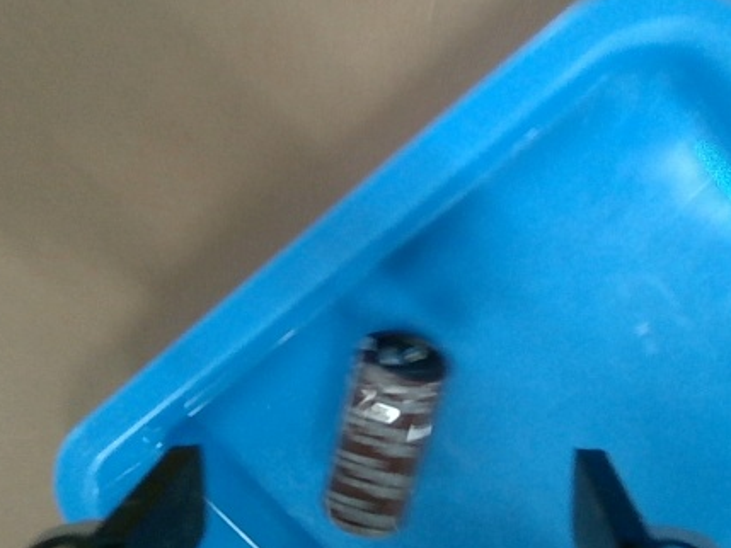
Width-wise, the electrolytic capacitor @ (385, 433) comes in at 27mm.
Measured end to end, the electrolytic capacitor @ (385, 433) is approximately 70mm.
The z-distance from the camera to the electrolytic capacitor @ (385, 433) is 204mm.
